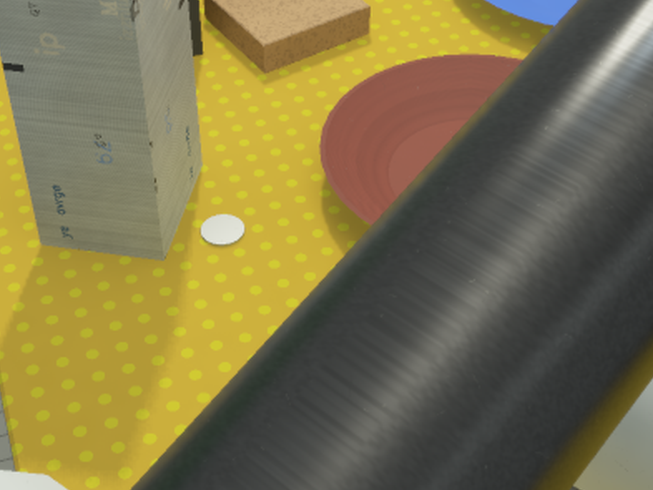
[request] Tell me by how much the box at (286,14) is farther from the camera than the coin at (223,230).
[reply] approx. 11.4 cm
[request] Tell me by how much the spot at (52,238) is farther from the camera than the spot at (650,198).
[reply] approx. 37.4 cm
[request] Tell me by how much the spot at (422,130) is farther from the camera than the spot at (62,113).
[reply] approx. 13.0 cm
